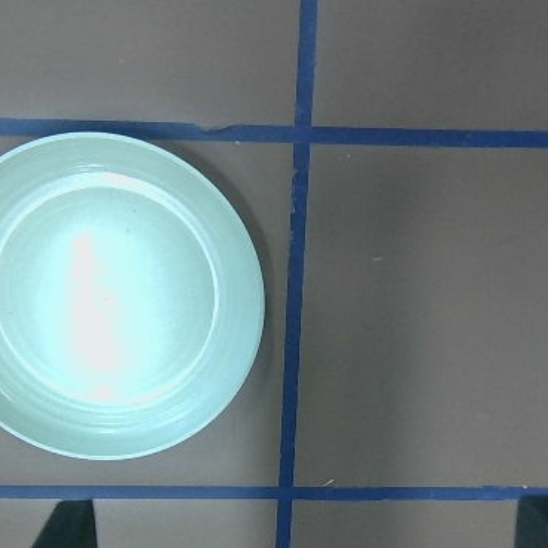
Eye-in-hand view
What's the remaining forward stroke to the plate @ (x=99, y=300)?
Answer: 10.8 in from the fingertips.
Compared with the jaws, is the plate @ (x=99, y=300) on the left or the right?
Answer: For the plate @ (x=99, y=300), it's left.
